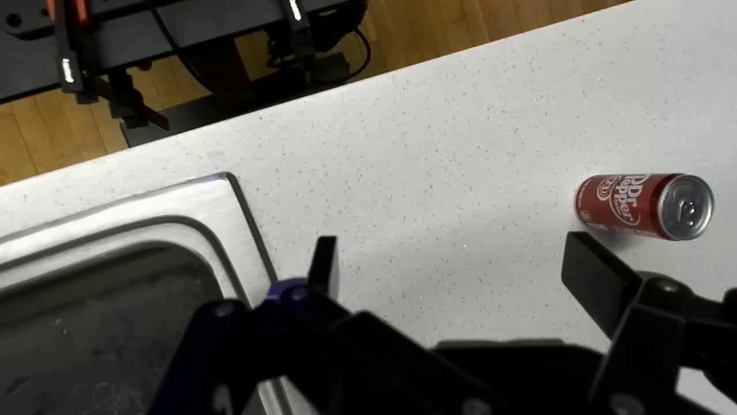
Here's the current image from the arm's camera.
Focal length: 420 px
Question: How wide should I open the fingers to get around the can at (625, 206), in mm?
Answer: Approx. 56 mm

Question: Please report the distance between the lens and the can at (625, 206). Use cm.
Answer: Approx. 38.6 cm

